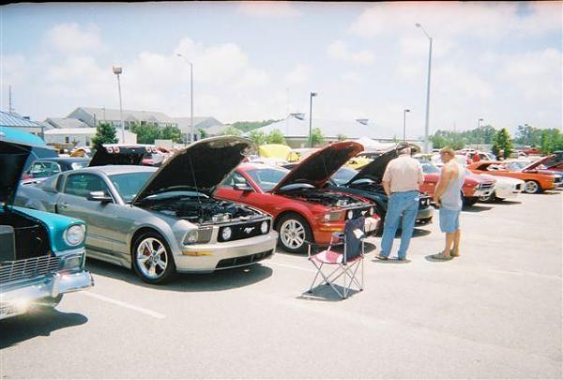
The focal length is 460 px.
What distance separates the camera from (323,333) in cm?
435

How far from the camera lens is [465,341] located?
424cm

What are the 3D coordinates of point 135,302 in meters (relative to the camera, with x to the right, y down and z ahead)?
(-1.63, 1.25, 5.16)

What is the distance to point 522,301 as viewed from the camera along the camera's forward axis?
17.6 ft

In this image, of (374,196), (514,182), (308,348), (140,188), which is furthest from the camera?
(514,182)

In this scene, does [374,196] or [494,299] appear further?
[374,196]

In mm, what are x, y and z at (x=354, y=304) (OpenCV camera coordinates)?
(816, 1285, 5195)

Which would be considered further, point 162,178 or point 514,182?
point 514,182

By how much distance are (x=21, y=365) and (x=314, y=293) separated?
3.14 metres

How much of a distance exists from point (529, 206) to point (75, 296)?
13.7m

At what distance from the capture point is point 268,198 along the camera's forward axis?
7848mm

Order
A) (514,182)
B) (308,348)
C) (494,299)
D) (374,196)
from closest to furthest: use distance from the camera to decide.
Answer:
(308,348) → (494,299) → (374,196) → (514,182)

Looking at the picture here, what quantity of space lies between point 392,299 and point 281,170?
187 inches

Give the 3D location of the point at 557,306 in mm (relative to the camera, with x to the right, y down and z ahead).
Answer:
(3113, 1311, 5215)

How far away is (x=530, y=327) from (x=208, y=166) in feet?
14.5

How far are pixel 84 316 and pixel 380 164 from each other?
21.2 ft

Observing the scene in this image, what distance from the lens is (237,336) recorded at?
4250 millimetres

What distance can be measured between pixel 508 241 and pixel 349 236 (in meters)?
5.05

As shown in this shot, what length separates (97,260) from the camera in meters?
6.95

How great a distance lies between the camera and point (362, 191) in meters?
9.33

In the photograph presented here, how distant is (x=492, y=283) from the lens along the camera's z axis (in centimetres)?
609

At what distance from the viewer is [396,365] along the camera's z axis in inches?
147

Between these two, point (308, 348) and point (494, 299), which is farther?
point (494, 299)
